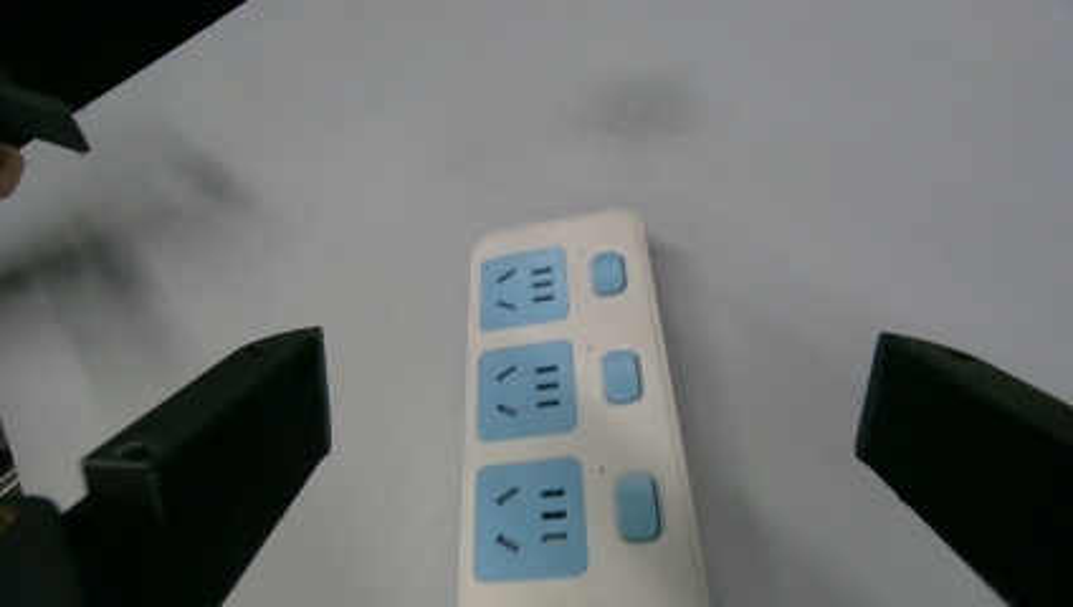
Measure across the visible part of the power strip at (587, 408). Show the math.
Real span ≈ 6.9 cm
Edges: (466, 408), (674, 408)
Span in the image = 674 - 466 = 208 px
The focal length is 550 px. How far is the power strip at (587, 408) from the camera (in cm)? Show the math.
Distance = focal length * real span / span in the image = 550 * 6.9 / 208 = 18.2 cm
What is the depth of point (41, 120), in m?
0.269
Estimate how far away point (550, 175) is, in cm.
28.1
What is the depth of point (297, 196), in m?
0.329
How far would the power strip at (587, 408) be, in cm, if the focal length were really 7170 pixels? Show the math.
Distance = focal length * real span / span in the image = 7170 * 6.9 / 208 = 237.9 cm
